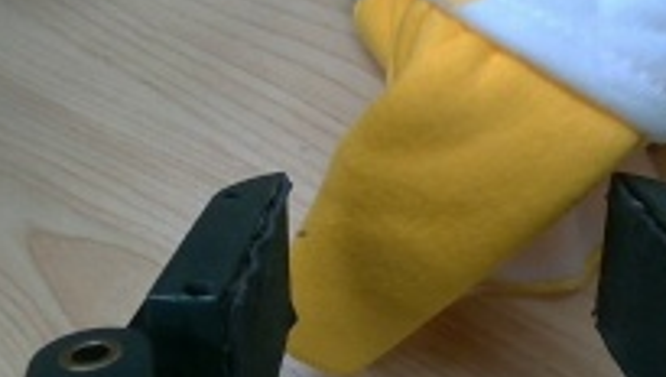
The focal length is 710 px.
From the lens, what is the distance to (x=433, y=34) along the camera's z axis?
3.71 inches

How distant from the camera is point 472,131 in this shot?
3.61 inches

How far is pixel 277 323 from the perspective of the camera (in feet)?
0.307

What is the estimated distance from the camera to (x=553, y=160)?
0.297 feet

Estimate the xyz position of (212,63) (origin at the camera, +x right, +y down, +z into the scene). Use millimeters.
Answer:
(-37, -39, 222)

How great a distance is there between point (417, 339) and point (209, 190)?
7.2 centimetres

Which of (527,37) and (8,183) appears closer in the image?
(527,37)

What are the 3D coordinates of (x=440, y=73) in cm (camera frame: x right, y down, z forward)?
(1.4, -1.5, 9.2)

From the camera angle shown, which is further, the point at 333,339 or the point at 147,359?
the point at 333,339

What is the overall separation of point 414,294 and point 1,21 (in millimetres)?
224

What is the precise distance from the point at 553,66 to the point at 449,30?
15 millimetres

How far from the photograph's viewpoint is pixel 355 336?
120 mm

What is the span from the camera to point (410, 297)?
0.346ft

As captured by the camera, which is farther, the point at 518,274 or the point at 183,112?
the point at 183,112

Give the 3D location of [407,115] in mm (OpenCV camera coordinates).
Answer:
(10, -10, 95)

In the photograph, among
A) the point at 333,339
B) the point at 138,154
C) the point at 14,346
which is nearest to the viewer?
the point at 333,339

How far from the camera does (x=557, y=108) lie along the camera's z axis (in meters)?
0.092

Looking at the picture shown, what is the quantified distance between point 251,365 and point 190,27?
0.581 feet

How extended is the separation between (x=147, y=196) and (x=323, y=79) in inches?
2.31

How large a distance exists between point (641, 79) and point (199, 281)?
68 mm

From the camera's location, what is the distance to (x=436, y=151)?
0.095 meters

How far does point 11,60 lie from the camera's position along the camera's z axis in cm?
25.0

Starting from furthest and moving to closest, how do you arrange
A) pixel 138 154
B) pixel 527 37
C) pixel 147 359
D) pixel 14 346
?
pixel 138 154 → pixel 14 346 → pixel 527 37 → pixel 147 359
